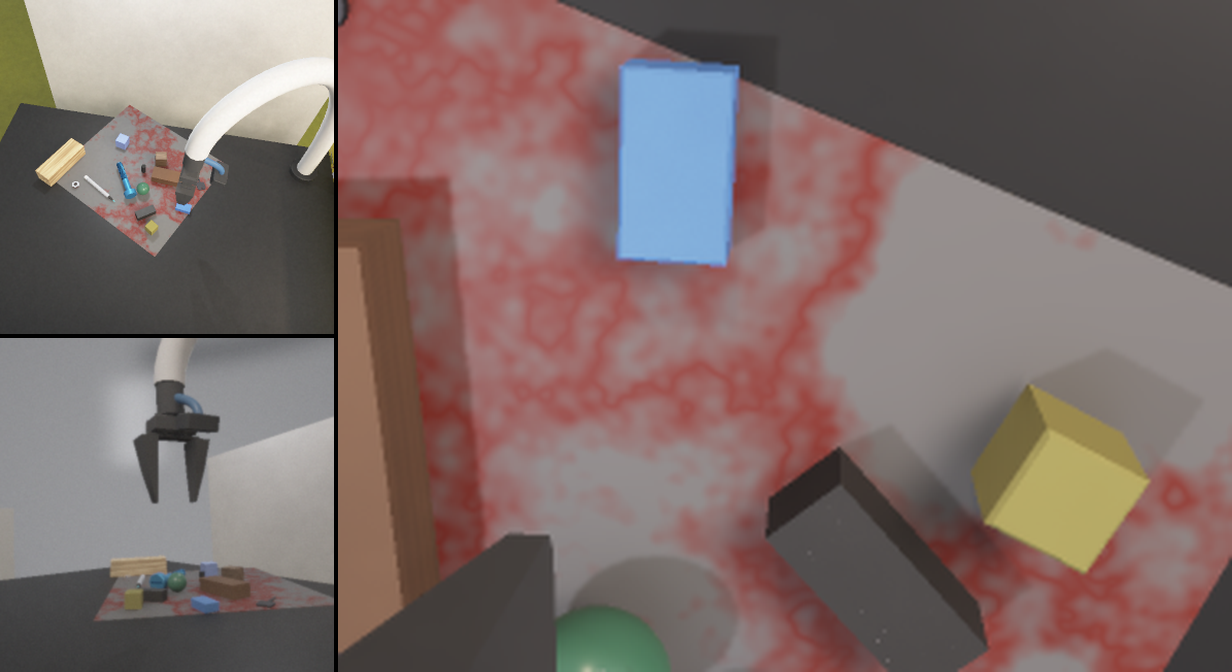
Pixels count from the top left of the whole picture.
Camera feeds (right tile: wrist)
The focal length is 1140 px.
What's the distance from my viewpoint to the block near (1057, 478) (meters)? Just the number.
0.267
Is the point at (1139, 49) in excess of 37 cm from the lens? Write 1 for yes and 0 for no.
0
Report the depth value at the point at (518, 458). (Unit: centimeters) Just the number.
30.1
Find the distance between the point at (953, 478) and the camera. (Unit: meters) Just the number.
0.299
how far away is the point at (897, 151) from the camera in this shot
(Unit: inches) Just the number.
10.6
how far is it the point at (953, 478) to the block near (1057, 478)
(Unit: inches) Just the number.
1.5
